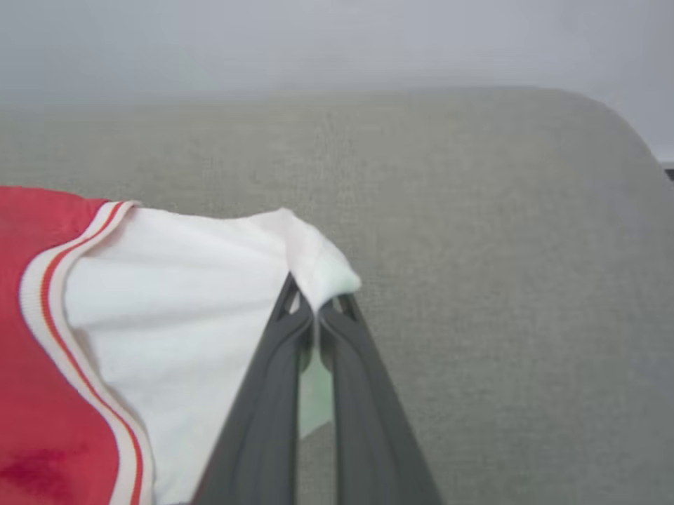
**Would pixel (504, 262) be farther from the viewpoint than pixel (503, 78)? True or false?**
false

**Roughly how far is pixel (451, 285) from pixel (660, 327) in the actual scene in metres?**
0.137 m

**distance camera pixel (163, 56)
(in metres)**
0.418 m

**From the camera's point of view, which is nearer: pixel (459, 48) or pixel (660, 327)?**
pixel (660, 327)

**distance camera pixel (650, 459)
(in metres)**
0.190 m

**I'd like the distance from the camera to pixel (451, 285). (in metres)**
0.231 m

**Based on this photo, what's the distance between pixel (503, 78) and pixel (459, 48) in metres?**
0.090 m

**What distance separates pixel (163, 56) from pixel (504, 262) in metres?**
0.462 m

